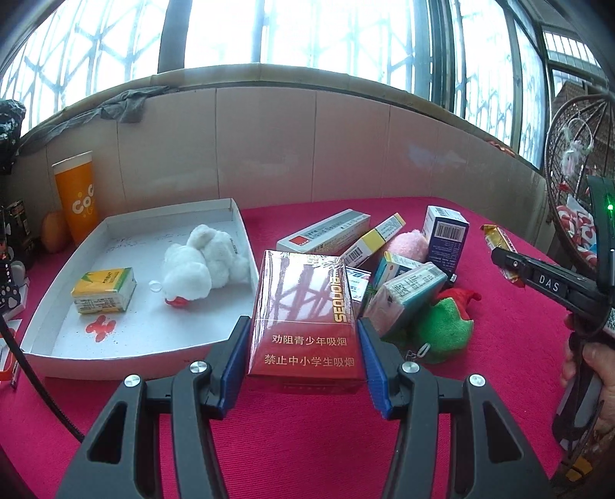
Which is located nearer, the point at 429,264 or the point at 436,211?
the point at 429,264

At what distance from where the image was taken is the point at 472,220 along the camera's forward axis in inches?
18.98

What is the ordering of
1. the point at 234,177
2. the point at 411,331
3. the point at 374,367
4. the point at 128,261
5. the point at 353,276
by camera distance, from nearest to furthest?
the point at 374,367
the point at 411,331
the point at 353,276
the point at 128,261
the point at 234,177

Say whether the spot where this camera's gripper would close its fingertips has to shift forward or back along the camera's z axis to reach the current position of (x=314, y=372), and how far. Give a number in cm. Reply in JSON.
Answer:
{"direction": "back", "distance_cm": 4.4}

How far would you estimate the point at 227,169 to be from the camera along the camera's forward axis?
0.410 meters

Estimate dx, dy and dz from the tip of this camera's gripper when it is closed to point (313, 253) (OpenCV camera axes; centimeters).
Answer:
(1.2, -4.3, 14.7)

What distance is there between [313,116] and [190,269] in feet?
1.289

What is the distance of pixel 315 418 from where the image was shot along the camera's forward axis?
134mm

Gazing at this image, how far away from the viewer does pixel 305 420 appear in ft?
0.433

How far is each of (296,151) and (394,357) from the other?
0.444 m

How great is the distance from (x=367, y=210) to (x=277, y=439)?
17.72 inches

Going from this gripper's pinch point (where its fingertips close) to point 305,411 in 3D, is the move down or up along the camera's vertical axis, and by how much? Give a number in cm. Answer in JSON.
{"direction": "down", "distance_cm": 6.8}

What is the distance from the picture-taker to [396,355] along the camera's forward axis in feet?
0.274

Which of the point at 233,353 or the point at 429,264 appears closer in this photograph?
the point at 233,353

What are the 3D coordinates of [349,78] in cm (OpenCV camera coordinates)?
(10.6, -42.2, 42.4)

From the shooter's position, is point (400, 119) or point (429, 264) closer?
point (429, 264)

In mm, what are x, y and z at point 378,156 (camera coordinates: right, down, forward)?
(176, -249, 510)

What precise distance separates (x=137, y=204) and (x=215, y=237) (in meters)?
0.287

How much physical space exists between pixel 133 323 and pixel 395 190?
0.620 meters

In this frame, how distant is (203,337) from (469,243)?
456 mm

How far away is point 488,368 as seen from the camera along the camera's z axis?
5.94 inches

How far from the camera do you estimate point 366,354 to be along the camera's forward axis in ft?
0.304

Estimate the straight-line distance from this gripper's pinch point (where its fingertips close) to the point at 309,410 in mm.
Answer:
69

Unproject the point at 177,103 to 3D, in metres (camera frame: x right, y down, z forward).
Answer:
(-0.227, -0.281, 0.309)

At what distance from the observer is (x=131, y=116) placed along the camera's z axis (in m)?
0.269

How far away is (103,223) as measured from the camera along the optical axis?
11.71 inches

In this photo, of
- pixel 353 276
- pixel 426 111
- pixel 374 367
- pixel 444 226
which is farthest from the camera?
pixel 426 111
